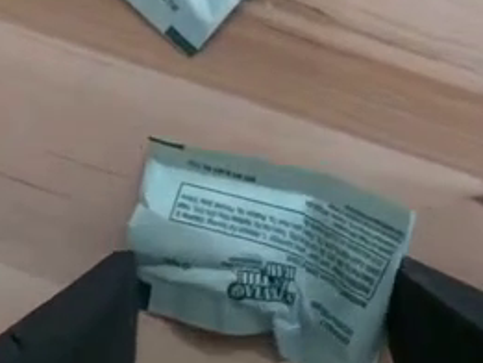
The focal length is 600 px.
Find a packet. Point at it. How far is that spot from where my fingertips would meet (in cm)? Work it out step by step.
Where the fingertips would meet: pixel (270, 276), depth ~ 10.9 cm
Packet: pixel (269, 247), depth ~ 10.5 cm
Ahead = object depth - fingertip depth = 10.5 - 10.9 = -0.4 cm
Right of the fingertips ~ -0.1 cm
Down from the fingertips ~ -0.6 cm
Distance = sqrt(ahead**2 + right**2 + down**2) = sqrt((-0.4)**2 + (-0.1)**2 + (-0.6)**2) = 0.7 cm
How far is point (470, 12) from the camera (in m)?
0.112
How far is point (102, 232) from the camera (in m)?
0.108
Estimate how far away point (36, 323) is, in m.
0.078
